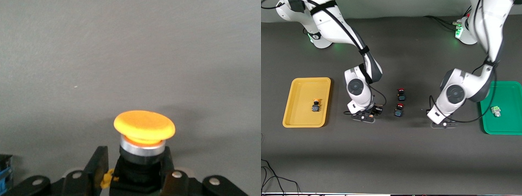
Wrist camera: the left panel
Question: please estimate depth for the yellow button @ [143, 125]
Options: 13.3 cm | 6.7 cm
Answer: 13.3 cm

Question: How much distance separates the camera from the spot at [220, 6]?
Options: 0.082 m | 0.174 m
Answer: 0.174 m

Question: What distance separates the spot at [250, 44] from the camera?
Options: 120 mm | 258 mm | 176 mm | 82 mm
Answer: 176 mm

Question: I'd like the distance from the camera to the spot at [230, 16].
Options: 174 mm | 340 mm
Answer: 174 mm

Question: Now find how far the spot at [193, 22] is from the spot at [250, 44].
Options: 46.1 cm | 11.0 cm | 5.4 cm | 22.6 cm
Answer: 5.4 cm

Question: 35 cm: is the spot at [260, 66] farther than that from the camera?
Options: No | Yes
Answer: No

